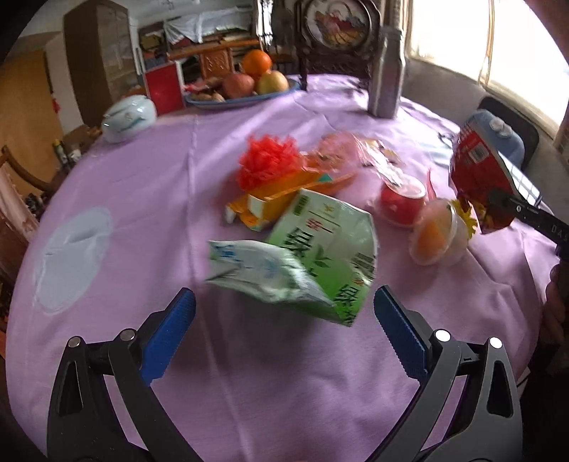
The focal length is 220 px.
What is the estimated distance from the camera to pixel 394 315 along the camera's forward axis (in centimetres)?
8.3

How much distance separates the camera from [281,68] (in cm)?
239.6

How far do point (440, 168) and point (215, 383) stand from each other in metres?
0.354

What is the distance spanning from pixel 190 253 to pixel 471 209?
0.259 metres

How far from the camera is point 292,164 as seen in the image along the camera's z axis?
18.2cm

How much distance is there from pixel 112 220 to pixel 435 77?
5.142 feet

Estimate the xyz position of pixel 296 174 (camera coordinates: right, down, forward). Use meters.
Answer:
(0.010, -0.045, 0.181)

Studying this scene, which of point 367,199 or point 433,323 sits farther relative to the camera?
point 367,199

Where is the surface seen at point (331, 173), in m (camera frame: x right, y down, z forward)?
(0.042, -0.049, 0.190)

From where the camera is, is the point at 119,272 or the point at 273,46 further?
the point at 273,46

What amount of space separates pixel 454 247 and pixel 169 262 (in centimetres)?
22.2

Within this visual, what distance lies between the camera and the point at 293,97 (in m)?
0.454

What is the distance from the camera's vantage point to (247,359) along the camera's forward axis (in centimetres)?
11.2

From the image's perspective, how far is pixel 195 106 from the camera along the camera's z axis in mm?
454

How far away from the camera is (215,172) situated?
9.47 inches

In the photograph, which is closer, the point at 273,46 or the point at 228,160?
the point at 228,160

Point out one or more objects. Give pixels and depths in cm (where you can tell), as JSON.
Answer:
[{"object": "purple tablecloth", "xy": [149, 199], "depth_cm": 21.4}, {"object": "orange box", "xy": [277, 199], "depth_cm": 16.7}, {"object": "clear fruit cup", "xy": [437, 235]}, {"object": "red shredded tuft", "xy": [267, 164], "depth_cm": 18.1}, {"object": "white lidded jar", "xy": [128, 117], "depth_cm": 31.9}, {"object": "crumpled white-green wrapper", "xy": [256, 270]}]

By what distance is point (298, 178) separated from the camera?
18.1cm
